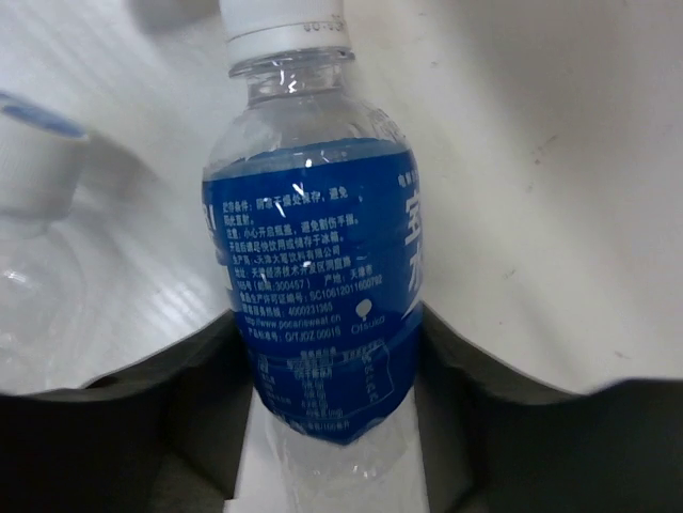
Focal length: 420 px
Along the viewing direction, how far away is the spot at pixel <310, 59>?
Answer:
10.1 centimeters
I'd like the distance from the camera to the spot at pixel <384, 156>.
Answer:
9.5 centimeters
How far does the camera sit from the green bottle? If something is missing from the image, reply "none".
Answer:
none
